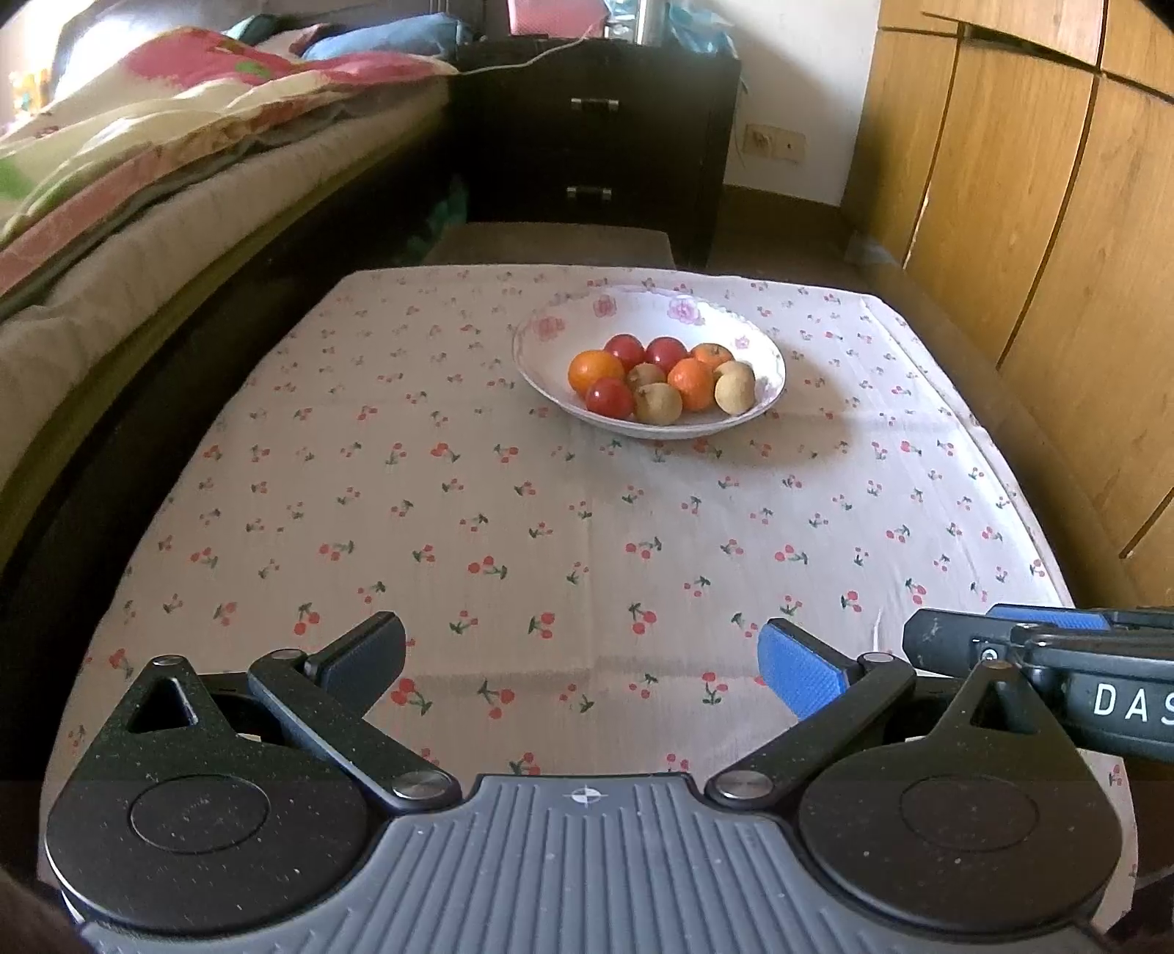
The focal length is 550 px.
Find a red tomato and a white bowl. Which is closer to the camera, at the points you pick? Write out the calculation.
Red tomato: at (609, 398), depth ≈ 31.9 cm
White bowl: at (580, 323), depth ≈ 41.3 cm
Comparison: 31.9 < 41.3
Closer to the camera: red tomato
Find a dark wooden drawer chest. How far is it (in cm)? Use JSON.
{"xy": [609, 133], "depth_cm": 93.8}
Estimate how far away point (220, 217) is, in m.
0.326
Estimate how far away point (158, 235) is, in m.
0.261
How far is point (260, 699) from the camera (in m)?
0.079
